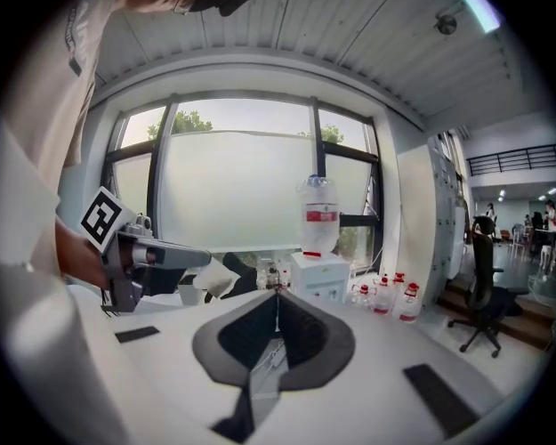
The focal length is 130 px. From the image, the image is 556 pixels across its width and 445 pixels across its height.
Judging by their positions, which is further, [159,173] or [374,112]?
[374,112]

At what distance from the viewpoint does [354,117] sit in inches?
55.36

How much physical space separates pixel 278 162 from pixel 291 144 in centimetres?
25.0

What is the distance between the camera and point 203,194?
1174 millimetres

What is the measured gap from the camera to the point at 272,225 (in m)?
1.303

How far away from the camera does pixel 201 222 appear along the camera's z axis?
1.186m

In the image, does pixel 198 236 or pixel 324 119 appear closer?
pixel 198 236

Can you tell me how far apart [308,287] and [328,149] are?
4.454 feet

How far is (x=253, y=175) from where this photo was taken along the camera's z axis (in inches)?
48.91

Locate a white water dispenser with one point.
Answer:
(320, 273)

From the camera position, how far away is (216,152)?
1.168 m

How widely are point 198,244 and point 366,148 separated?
2379 mm

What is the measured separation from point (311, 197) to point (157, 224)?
140.3cm

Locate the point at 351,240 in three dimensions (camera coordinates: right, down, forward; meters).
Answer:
(0.939, 0.233, 1.573)

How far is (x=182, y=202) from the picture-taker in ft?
3.748

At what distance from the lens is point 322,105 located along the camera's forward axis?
1303 mm

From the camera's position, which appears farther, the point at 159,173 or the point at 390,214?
the point at 390,214

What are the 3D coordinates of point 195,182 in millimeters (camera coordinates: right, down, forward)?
(-798, -390, 1153)
